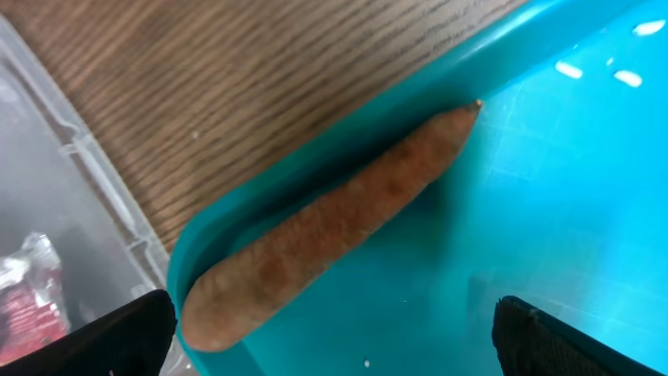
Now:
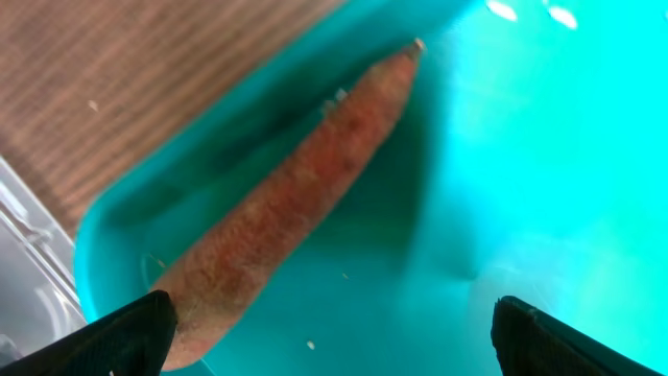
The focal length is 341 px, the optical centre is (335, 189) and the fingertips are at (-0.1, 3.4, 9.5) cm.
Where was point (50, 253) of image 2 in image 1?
[149, 257]
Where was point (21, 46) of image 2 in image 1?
[144, 85]
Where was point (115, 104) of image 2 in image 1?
[213, 135]
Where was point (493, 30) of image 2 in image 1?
[556, 87]
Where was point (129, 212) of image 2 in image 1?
[224, 225]
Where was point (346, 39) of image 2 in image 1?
[423, 94]
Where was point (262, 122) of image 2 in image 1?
[340, 158]
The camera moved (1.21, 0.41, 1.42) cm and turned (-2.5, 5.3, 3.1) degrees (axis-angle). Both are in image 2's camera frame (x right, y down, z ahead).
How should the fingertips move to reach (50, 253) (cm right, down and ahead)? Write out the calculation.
Match in image 1: (149, 257)
Lens distortion: small
With the camera's turn undone = (149, 257) rotated by (2.5, -5.3, -3.1) degrees = (112, 256)
Parallax in x = 112 - 50 = 62 px
Pixels from centre = 112 - 335 = -223 px
Depth = (focal length × move right - pixels from centre × move ahead) / parallax = (341 × 1.21 - (-223) × 1.42) / 62 = (412.61 - (-316.66)) / 62 = 729.27 / 62 = 11.8 cm
Right of the camera = (x - centre x) × depth / focal length = (50 - 335) × 11.8 / 341 = -9.9 cm
Down from the camera = (y - centre y) × depth / focal length = (253 - 189) × 11.8 / 341 = 2.2 cm
From the fingertips = (right, down, depth) - fingertips = (-9.9, 2.2, 11.8) - (-0.1, 3.4, 9.5) = (-9.8, -1.2, 2.3) cm
Would closing now pinch that exact spot? no
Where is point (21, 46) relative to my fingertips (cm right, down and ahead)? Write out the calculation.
Match in image 1: (144, 85)
Lens distortion: small
With the camera's turn undone = (144, 85) rotated by (2.5, -5.3, -3.1) degrees = (91, 74)
Parallax in x = 91 - 21 = 70 px
Pixels from centre = 91 - 335 = -244 px
Depth = (focal length × move right - pixels from centre × move ahead) / parallax = (341 × 1.21 - (-244) × 1.42) / 70 = (412.61 - (-346.48)) / 70 = 759.09 / 70 = 10.8 cm
Right of the camera ≈ -10.1 cm
Down from the camera ≈ -4.6 cm
From the fingertips = (right, down, depth) - fingertips = (-10.1, -4.6, 10.8) - (-0.1, 3.4, 9.5) = (-10.0, -8.0, 1.3) cm
Would closing now pinch that exact spot? no
